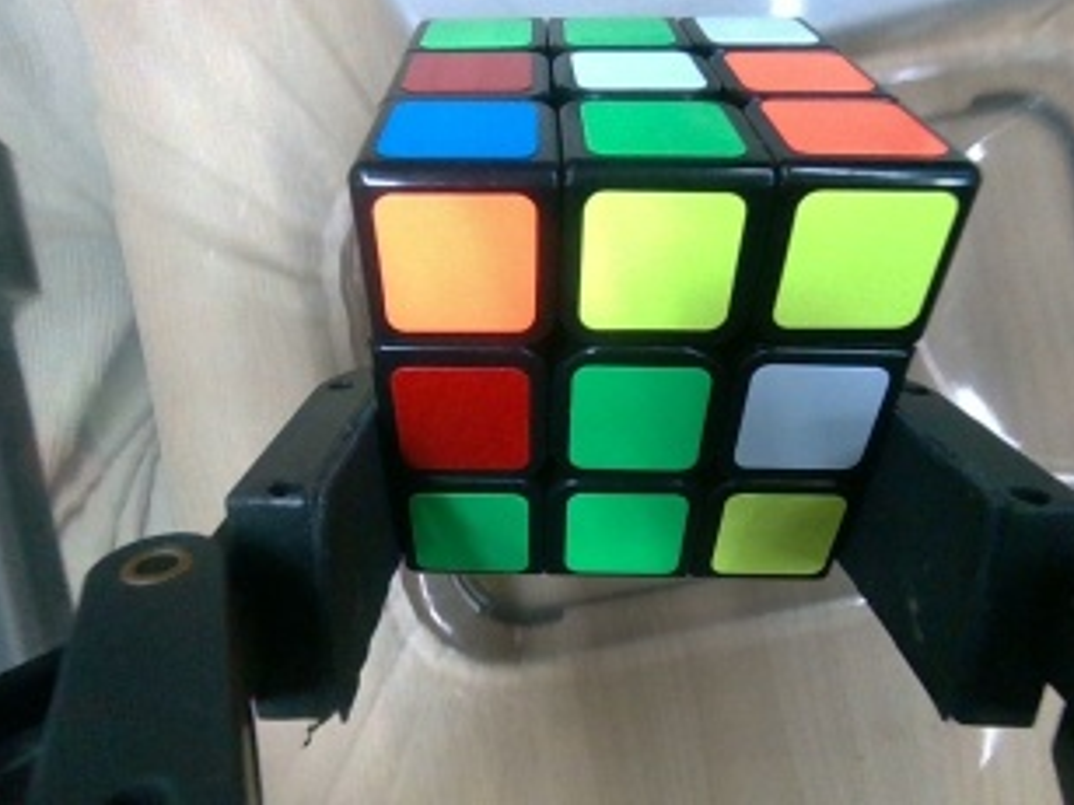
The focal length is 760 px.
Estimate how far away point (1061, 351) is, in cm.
18.6
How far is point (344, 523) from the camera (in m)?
0.077
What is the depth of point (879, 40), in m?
0.181
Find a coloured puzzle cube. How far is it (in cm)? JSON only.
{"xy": [662, 208], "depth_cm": 7.2}
